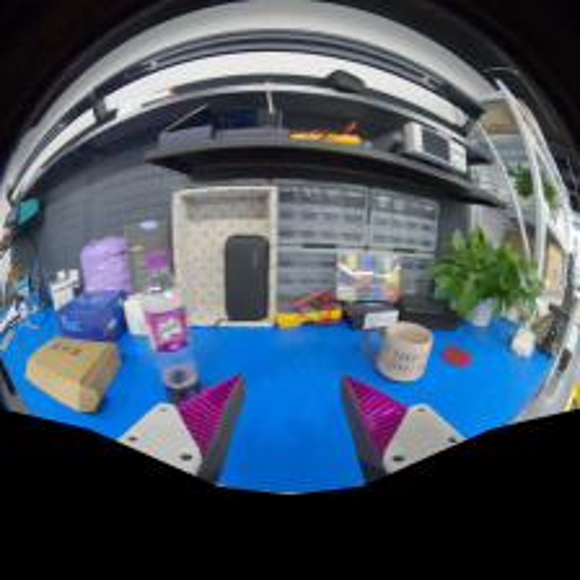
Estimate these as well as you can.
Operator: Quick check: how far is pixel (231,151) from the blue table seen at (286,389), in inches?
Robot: A string stretched from pixel (231,151) to the blue table seen at (286,389) would measure 20.4 inches.
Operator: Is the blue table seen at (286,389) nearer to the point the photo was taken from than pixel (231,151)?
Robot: Yes
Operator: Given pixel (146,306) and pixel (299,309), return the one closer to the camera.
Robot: Pixel (146,306) and pixel (299,309) differ in depth, and the closer of them is pixel (146,306).
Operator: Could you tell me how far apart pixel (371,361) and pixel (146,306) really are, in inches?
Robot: Measured in 3D, the distance from pixel (371,361) to pixel (146,306) is 16.3 inches.
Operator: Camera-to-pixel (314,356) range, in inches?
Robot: Looking through the camera, pixel (314,356) is about 18.0 inches away.
